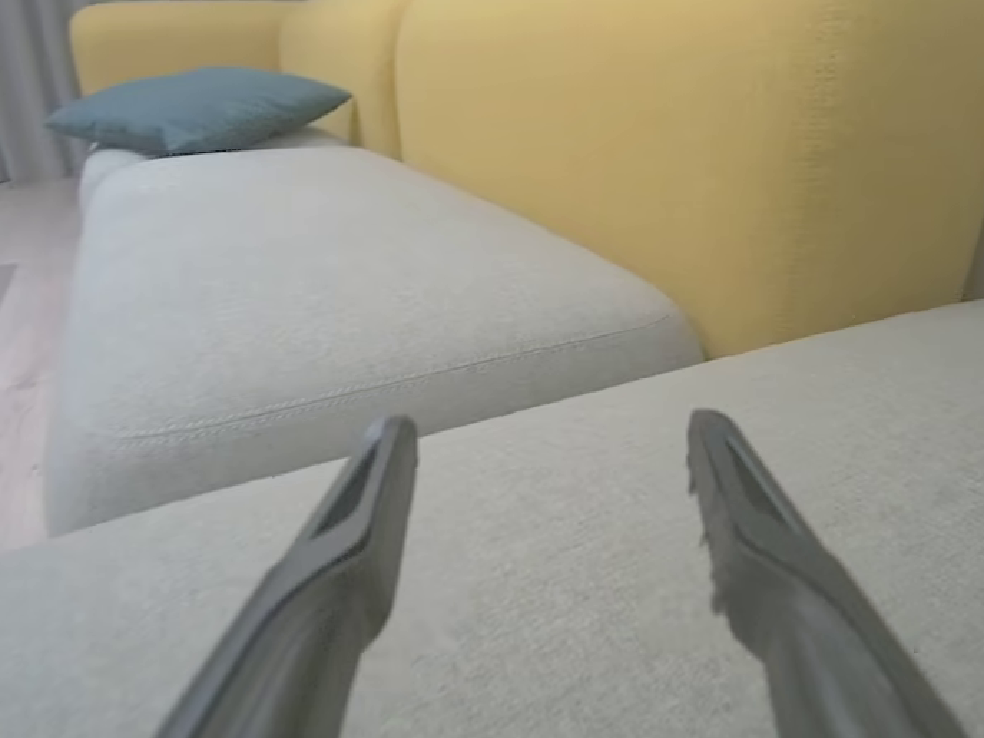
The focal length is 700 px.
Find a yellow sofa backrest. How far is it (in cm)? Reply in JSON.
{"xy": [722, 98], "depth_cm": 65.2}
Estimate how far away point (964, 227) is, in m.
0.720
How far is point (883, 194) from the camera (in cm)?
63.5
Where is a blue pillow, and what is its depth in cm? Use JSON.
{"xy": [212, 109], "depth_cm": 141.4}
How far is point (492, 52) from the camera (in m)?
1.051
